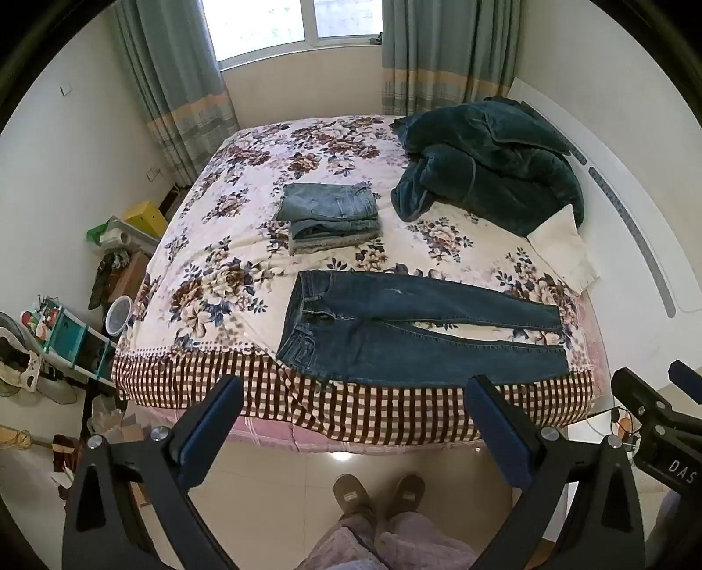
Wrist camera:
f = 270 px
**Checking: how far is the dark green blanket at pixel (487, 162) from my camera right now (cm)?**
87.7

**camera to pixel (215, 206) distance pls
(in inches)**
44.5

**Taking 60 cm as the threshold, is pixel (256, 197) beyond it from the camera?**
Yes

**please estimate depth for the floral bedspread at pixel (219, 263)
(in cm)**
94.8

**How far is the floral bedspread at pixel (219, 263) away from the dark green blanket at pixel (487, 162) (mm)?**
1158

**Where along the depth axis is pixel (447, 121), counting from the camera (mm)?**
864

